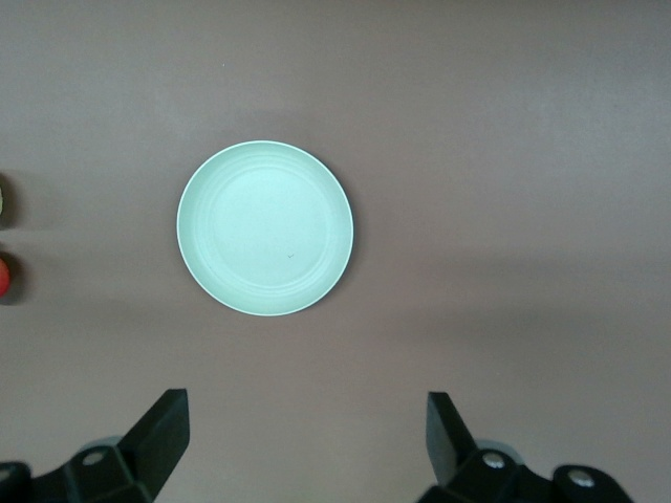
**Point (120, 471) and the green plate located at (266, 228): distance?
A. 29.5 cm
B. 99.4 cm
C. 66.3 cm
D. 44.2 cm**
D

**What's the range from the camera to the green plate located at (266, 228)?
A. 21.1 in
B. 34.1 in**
A

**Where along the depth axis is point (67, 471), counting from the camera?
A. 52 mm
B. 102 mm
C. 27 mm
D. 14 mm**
B

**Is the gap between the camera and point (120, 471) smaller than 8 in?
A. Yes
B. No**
A

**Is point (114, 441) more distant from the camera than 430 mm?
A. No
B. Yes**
B

